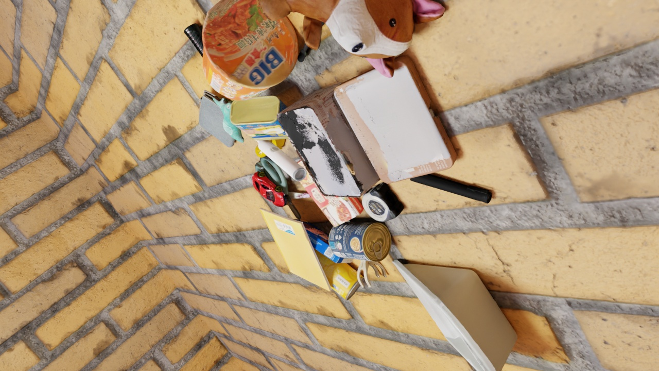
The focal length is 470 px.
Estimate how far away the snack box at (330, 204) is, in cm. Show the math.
Endpoints: (307, 173), (346, 221)
Actual size ≈ 12.2 cm
Size in the image = √((346 - 307)² + (221 - 173)²) = 62 px
Distance from the camera = focal length · actual size / size in the image = 470 · 12.2 / 62 = 92.5 cm
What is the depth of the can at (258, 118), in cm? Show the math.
Endpoints: (230, 108), (284, 108)
Actual size ≈ 9.9 cm
Size in the image = 284 - 230 = 54 px
Distance from the camera = focal length · actual size / size in the image = 470 · 9.9 / 54 = 86.2 cm
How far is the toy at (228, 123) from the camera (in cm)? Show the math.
Endpoints: (222, 98), (237, 141)
Actual size ≈ 9.5 cm
Size in the image = √((237 - 222)² + (141 - 98)²) = 46 px
Distance from the camera = focal length · actual size / size in the image = 470 · 9.5 / 46 = 97.1 cm
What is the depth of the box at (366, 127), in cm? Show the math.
Endpoints: (303, 161), (432, 109)
Actual size ≈ 21.9 cm
Size in the image = √((432 - 303)² + (161 - 109)²) = 139 px
Distance from the camera = focal length · actual size / size in the image = 470 · 21.9 / 139 = 74.1 cm
